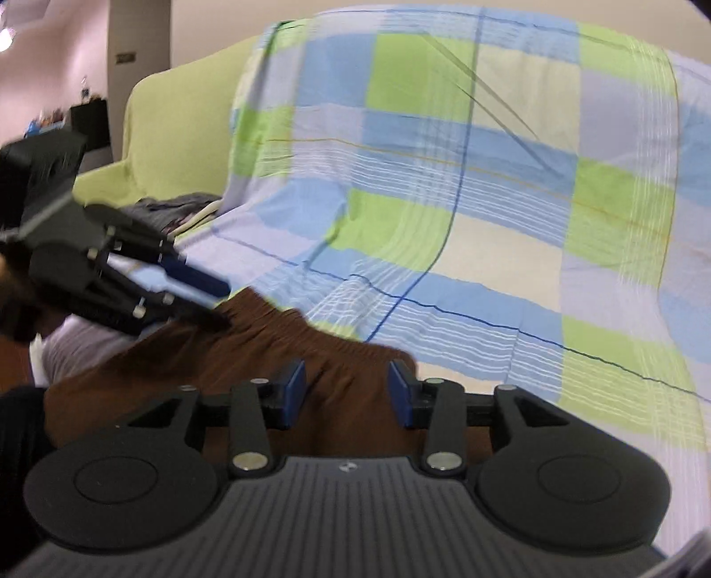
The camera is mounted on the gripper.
Input: Say which is nearer to the lens: the point at (330,301) or the point at (562,261).
Output: The point at (330,301).
Input: Say which is nearer to the lens: the point at (589,352) or the point at (146,458).
Output: The point at (146,458).
Input: Say which is nearer to the lens: the point at (125,313) or the point at (617,297).
Output: The point at (125,313).
Input: How far are the point at (330,301) and the point at (589,352) from each other? A rough figure will do.
Output: 26 cm.
Input: What distance separates the point at (417,199) from the camera? A rough figure will do.
Output: 48 cm.
